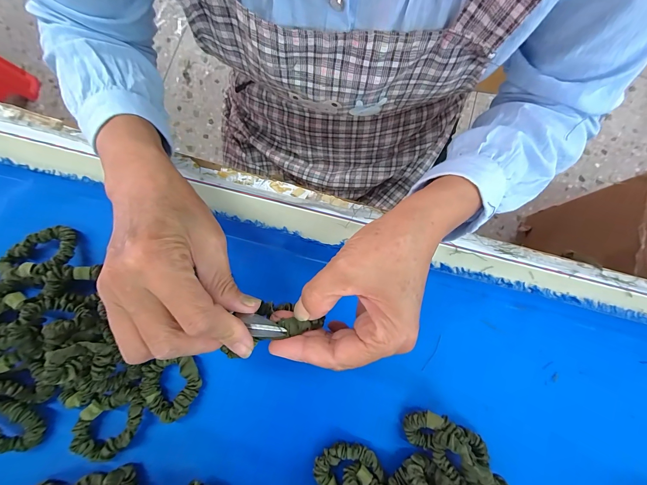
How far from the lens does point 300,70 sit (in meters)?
0.251

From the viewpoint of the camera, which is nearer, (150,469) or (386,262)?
(386,262)

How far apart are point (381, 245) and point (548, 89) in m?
0.198

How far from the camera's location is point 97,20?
0.820 ft

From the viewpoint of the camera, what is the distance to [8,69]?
1.017 metres

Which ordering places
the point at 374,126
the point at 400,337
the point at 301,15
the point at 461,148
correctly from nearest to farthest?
the point at 400,337 → the point at 301,15 → the point at 461,148 → the point at 374,126

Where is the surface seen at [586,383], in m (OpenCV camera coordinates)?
(0.253, 0.136, 0.280)

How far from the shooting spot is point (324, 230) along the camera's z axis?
0.313m

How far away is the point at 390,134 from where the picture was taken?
377 millimetres

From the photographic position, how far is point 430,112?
367 millimetres

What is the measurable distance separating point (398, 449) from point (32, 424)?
1.116ft

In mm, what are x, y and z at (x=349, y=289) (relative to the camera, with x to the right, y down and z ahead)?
(17, 30, 184)

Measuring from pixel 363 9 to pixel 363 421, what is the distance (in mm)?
351

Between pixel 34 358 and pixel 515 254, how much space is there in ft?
1.595

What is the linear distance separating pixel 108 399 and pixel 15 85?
133.5 centimetres

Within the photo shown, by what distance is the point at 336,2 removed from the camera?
205 millimetres

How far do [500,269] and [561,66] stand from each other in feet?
0.597

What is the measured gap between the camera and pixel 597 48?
0.659ft

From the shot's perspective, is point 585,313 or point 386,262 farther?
point 585,313

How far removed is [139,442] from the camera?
0.928 feet

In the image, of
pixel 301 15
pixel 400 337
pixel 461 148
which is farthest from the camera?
pixel 461 148

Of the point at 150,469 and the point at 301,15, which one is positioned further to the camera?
the point at 150,469

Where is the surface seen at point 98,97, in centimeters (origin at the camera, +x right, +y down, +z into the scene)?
(-18.3, -11.8, 23.7)
